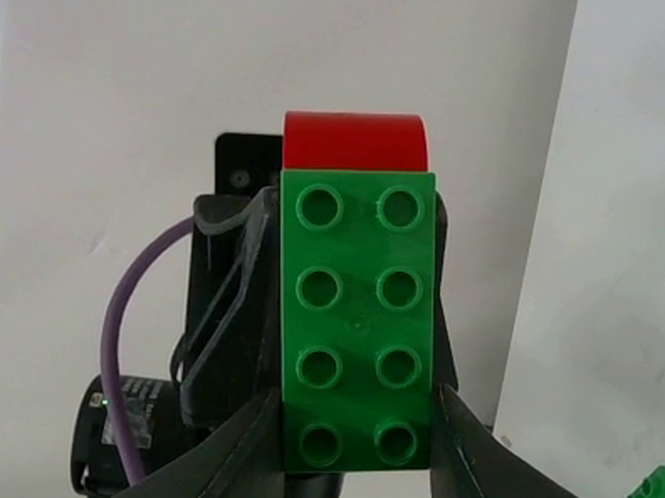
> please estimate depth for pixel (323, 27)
I'd estimate 706 mm.
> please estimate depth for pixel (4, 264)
I'd estimate 711 mm.
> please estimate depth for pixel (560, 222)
I'd estimate 600 mm.
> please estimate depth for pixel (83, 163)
I'd estimate 707 mm.
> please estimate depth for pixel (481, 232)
I'd estimate 736 mm.
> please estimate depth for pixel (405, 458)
I'd estimate 133 mm.
